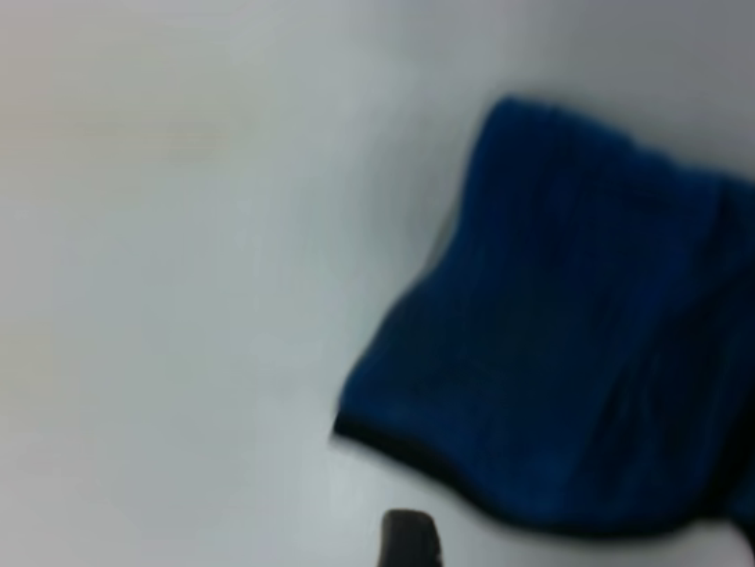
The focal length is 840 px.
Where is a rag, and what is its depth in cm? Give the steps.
Position in the image: (568, 361)
Endpoints: (527, 528), (668, 160)
Size in the image = sqrt((668 - 527)**2 + (528 - 160)**2) = 394 px
Physical size ~ 10.7 cm
Depth = focal length * physical size / size in the image = 840 * 10.7 / 394 = 22.8 cm
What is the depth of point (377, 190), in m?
0.209
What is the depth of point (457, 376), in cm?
22.4
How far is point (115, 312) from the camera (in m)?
0.229
